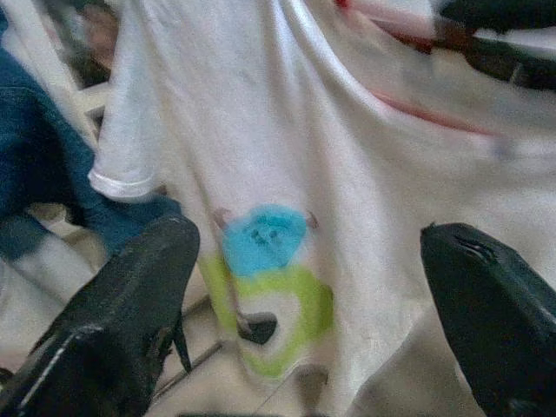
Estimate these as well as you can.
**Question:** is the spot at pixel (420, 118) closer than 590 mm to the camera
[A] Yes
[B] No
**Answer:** [A]

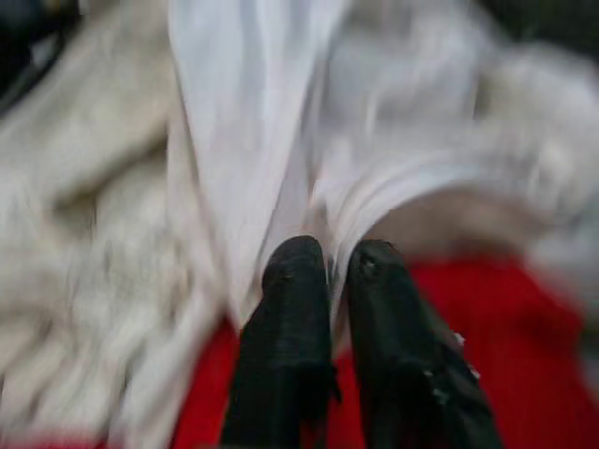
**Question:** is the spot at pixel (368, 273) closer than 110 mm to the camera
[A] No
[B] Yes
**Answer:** [B]

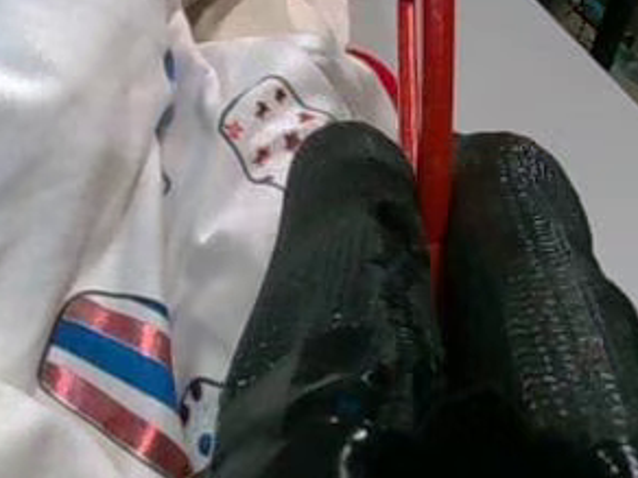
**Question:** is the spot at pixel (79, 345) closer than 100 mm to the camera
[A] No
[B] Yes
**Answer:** [A]

